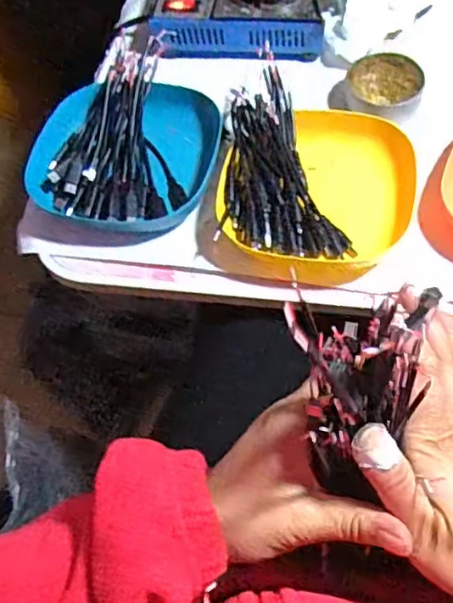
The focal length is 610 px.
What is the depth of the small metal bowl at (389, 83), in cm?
51.0
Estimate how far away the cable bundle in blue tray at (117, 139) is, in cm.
48.5
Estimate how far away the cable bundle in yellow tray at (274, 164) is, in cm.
46.2
